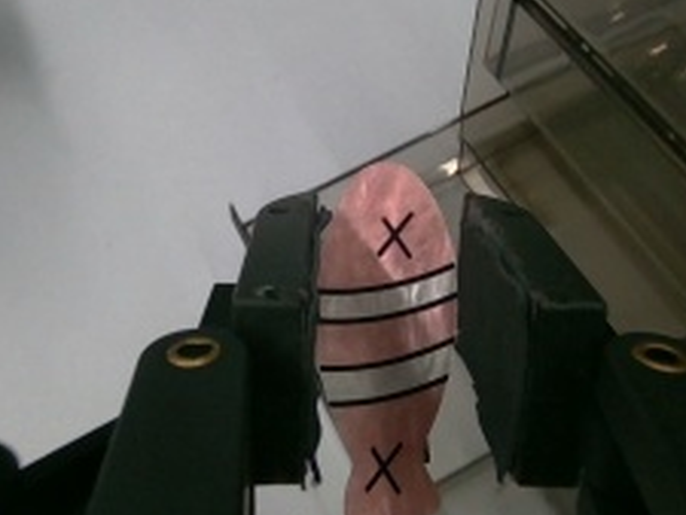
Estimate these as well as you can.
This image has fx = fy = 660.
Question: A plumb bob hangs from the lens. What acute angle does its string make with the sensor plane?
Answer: 64 degrees.

